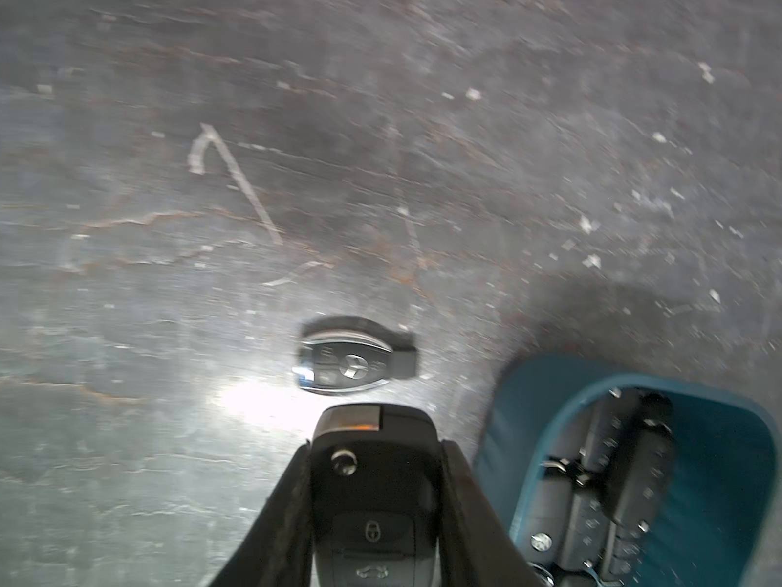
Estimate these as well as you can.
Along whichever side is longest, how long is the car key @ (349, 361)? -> It measures roughly 7.0 centimeters.
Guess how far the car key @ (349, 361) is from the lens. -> Maybe 19.1 centimeters.
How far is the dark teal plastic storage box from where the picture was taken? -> That's 21.5 centimeters.
